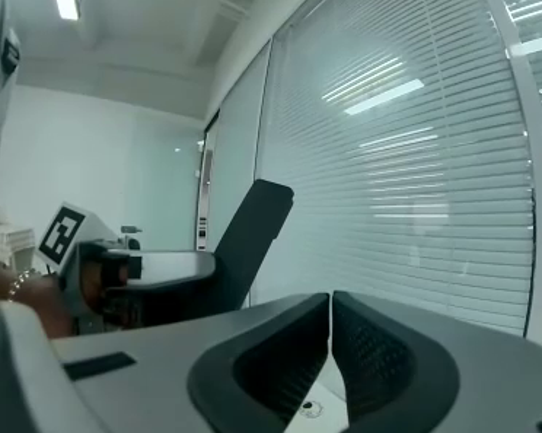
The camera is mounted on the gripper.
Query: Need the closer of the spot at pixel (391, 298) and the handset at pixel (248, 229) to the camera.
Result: The handset at pixel (248, 229).
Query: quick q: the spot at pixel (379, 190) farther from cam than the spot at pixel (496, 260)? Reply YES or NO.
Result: YES.
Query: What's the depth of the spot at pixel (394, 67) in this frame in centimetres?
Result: 43.3 cm.
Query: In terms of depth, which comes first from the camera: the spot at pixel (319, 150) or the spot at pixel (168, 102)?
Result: The spot at pixel (319, 150).
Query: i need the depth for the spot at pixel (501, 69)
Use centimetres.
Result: 20.3 cm.
